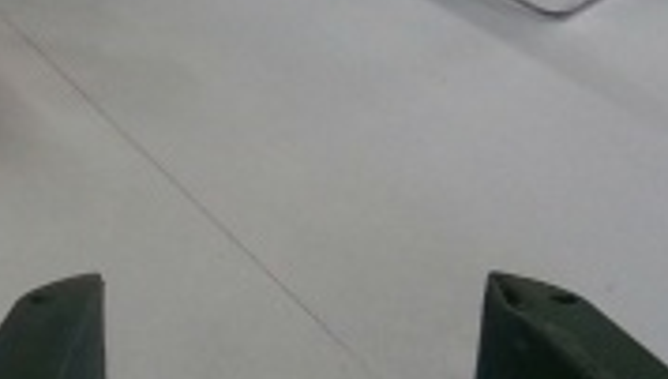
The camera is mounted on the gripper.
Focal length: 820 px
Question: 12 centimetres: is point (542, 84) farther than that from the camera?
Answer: yes

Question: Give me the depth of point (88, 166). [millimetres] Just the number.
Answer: 206

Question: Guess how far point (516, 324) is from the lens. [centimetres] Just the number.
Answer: 9.2

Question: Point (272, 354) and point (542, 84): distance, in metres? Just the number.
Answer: 0.125

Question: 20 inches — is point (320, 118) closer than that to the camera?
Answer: yes

